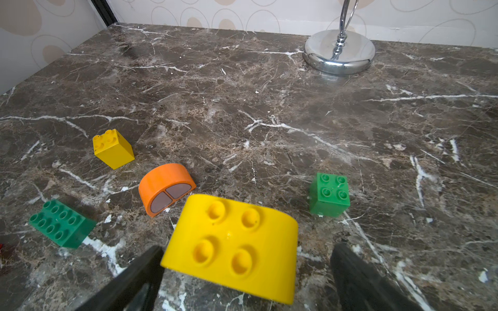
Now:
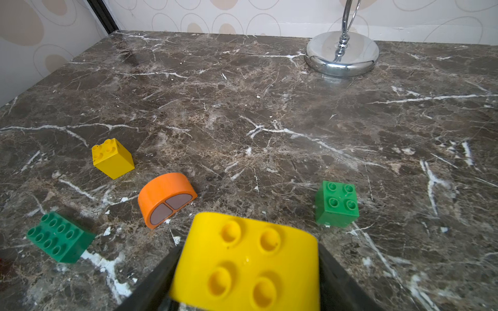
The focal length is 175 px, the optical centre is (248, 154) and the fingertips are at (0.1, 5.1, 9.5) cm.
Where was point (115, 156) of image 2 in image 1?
[116, 146]
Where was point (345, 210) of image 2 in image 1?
[337, 199]
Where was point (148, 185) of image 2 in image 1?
[148, 175]
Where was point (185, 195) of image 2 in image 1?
[184, 185]
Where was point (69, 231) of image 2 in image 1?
[71, 217]
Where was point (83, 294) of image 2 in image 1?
[85, 277]
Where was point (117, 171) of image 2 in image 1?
[117, 161]
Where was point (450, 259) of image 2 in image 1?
[434, 246]
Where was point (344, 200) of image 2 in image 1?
[337, 191]
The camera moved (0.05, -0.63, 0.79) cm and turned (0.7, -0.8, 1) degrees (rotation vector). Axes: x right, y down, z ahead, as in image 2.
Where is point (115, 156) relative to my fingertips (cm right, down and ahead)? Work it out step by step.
In image 1: (116, 146)
Lens distortion: small
Without the rotation = (116, 146) rotated by (-0.7, 0.8, -1) degrees = (120, 150)
Shift in y = 150 - 156 = -6 px, too small to triangulate
Depth by eye ≈ 23.5 cm
Right of the camera = (x - centre x) * depth / focal length = (115 - 248) * 23.5 / 175 = -17.9 cm
Down from the camera = (y - centre y) * depth / focal length = (156 - 154) * 23.5 / 175 = 0.3 cm
From the fingertips = (right, down, depth) - fingertips = (-17.9, 0.3, 23.5) - (0.1, 5.1, 9.5) = (-18.0, -4.8, 14.0) cm
Would the fingertips close on that exact spot? no
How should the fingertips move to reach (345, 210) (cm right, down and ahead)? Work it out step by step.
In image 1: (337, 199)
Lens distortion: small, but non-square pixels can throw off triangulation
Depth by eye ≈ 16.9 cm
Right of the camera ≈ 9.4 cm
Down from the camera ≈ 5.0 cm
From the fingertips = (right, down, depth) - fingertips = (9.4, 5.0, 16.9) - (0.1, 5.1, 9.5) = (9.3, -0.1, 7.4) cm
Would the fingertips close on that exact spot? no
